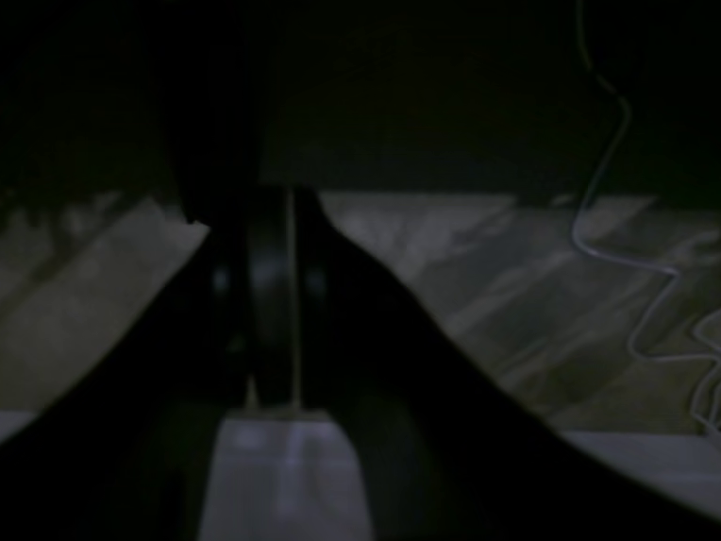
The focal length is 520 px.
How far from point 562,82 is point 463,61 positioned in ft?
0.45

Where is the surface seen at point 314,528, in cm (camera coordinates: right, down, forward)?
(-9.8, 53.6, 107.7)

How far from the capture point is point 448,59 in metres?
0.66

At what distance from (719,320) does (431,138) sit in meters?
0.70

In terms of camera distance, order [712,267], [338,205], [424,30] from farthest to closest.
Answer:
[712,267] > [338,205] > [424,30]

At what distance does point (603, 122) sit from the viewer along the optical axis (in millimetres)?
747

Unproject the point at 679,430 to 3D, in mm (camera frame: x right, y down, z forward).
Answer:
(711, 360, 1279)

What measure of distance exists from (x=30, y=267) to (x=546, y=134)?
2.845 feet

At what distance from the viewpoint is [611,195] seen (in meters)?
0.83

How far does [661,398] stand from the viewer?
3.930 feet

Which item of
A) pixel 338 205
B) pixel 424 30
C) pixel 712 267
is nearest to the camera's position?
pixel 424 30

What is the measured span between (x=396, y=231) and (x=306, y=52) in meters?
0.31

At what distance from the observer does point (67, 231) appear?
80.9cm

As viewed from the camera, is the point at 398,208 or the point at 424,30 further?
the point at 398,208

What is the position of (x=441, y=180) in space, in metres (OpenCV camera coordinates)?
(0.113, -0.130, 0.774)

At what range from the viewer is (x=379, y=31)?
0.62m

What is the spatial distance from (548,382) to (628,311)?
216 mm

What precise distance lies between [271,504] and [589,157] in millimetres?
871

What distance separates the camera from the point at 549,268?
91.6cm

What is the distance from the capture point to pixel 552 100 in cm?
71.7

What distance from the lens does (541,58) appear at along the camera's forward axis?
0.68 metres

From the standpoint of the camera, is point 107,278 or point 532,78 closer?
point 532,78

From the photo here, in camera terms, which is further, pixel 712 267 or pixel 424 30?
pixel 712 267
